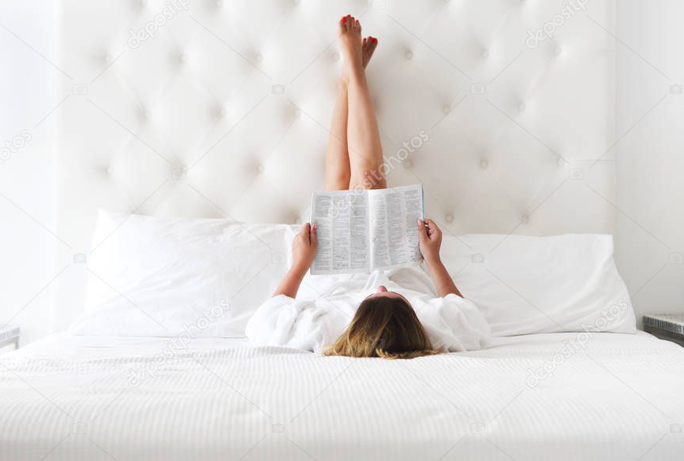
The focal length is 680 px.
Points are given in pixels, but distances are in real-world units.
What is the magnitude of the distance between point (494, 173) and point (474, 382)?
3.86 ft

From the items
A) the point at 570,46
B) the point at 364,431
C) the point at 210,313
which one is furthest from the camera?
the point at 570,46

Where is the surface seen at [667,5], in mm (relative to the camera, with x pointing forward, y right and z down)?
(2390, 1148, -792)

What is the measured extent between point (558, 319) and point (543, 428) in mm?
948

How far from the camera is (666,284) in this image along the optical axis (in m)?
2.43

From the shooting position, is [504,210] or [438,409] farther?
[504,210]

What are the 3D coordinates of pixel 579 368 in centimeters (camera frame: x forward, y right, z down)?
(139, 48, 28)

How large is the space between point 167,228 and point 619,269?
5.10 ft

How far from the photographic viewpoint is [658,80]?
2403 mm

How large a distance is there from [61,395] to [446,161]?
149cm

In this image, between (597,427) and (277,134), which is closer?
(597,427)

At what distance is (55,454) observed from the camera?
102 centimetres

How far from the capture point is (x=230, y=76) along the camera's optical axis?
2243mm

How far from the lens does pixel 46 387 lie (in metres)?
1.19

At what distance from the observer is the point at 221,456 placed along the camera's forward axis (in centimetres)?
103

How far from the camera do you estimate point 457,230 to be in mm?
2289

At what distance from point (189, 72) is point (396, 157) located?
746 mm

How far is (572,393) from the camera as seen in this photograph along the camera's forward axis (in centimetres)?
117

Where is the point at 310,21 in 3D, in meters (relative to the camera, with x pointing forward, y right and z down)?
(2.25, -0.11, -0.70)

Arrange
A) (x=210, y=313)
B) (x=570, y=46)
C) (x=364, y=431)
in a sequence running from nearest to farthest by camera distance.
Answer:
(x=364, y=431) < (x=210, y=313) < (x=570, y=46)

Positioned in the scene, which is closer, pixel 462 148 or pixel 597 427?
pixel 597 427

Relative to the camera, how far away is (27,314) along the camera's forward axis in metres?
2.33

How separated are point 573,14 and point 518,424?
5.43ft
